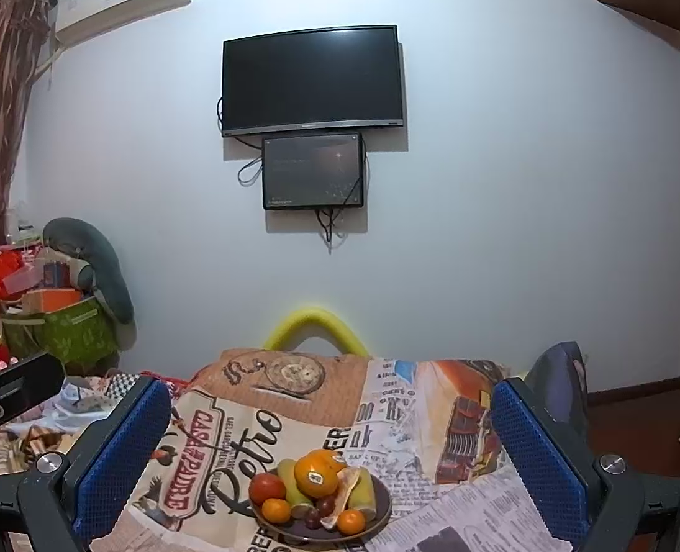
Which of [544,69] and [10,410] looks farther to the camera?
[544,69]

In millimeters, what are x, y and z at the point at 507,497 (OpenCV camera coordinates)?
(242, 316, 447)

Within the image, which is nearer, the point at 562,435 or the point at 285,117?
the point at 562,435

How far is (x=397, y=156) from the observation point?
4.824 feet

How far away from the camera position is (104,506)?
6.8 cm

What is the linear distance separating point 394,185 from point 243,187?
62.7 cm

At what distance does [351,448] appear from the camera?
611 mm

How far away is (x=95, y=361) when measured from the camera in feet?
4.912

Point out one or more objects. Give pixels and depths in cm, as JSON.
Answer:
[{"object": "red apple", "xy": [267, 487], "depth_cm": 44.1}, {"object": "dark bag", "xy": [557, 386], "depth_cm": 133.3}, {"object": "newspaper-print cloth", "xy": [191, 547], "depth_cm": 36.5}, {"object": "sticker", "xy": [315, 475], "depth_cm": 44.2}]

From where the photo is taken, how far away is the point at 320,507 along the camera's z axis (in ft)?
1.409

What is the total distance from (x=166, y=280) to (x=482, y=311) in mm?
1413

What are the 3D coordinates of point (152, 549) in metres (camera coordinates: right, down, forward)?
(-0.233, 0.345, 0.349)

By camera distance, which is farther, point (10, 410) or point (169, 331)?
point (169, 331)

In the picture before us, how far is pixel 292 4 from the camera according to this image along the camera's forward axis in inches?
54.31

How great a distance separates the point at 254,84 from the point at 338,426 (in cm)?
131.6

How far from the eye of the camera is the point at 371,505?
432mm

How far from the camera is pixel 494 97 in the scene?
54.53 inches

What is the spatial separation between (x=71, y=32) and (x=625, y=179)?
2.936 meters
